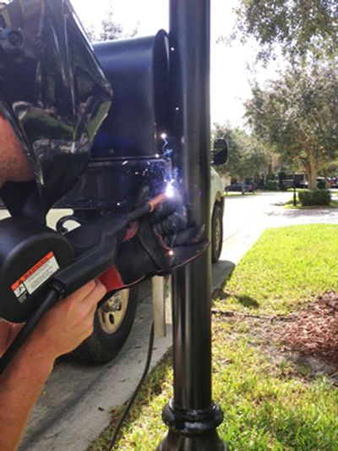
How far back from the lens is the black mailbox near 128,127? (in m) It's about 1.48 metres away.
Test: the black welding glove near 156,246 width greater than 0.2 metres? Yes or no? no
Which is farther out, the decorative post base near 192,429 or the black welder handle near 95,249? I'd go with the decorative post base.
